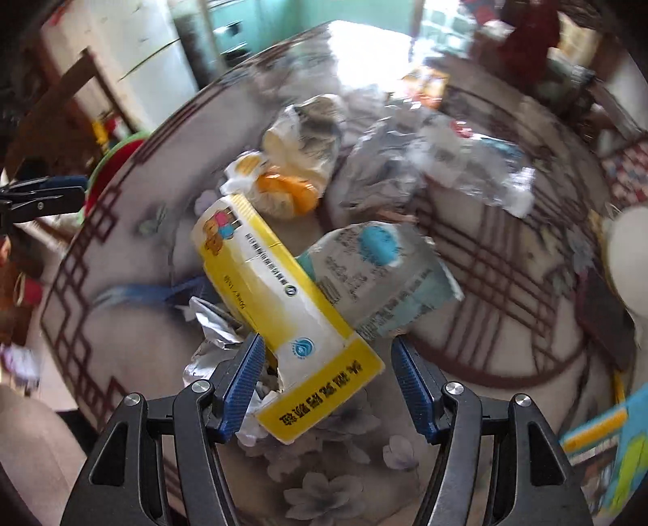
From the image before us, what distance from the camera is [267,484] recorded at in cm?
14.2

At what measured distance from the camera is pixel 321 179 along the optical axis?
0.192 m

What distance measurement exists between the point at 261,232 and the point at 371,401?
14.2 cm

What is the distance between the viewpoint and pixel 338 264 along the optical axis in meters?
0.135

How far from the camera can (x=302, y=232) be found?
206 mm

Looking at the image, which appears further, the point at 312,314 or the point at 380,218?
the point at 380,218

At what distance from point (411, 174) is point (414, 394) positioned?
169 mm

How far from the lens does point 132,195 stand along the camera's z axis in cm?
23.2

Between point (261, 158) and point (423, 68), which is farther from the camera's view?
point (423, 68)

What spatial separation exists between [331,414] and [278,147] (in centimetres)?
21.6

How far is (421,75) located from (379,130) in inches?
7.72

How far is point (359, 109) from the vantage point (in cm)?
26.1

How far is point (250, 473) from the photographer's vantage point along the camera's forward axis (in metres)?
0.145

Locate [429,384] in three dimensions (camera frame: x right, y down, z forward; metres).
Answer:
(0.037, 0.040, 0.078)

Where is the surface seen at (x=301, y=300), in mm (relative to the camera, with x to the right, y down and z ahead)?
(-13, 15, 137)

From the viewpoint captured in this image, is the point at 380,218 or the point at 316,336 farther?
the point at 380,218

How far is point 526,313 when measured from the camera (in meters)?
0.179
